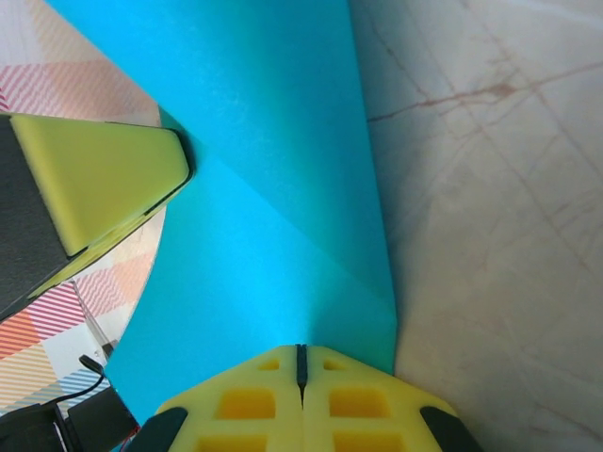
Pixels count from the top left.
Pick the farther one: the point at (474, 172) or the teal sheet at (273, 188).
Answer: teal sheet at (273, 188)
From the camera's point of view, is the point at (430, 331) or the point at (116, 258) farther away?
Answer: point at (116, 258)
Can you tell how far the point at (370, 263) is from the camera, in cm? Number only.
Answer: 6.8
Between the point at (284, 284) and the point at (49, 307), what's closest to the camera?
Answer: point at (284, 284)
